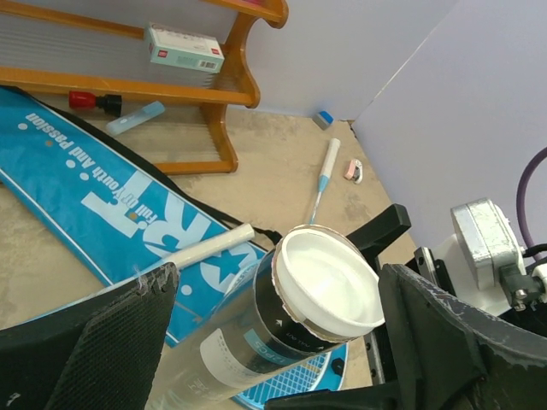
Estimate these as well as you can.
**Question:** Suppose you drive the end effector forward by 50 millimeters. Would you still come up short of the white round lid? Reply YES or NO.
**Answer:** NO.

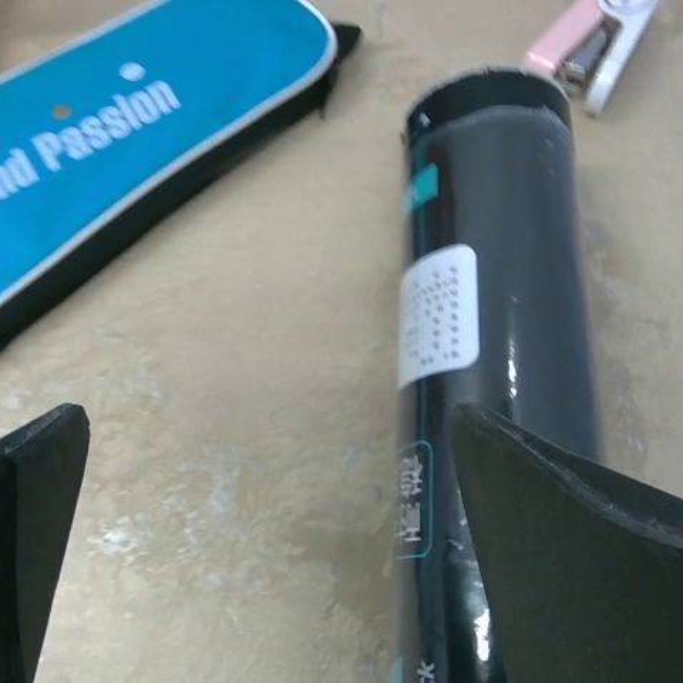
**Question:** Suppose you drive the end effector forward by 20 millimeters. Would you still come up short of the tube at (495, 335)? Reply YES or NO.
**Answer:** YES.

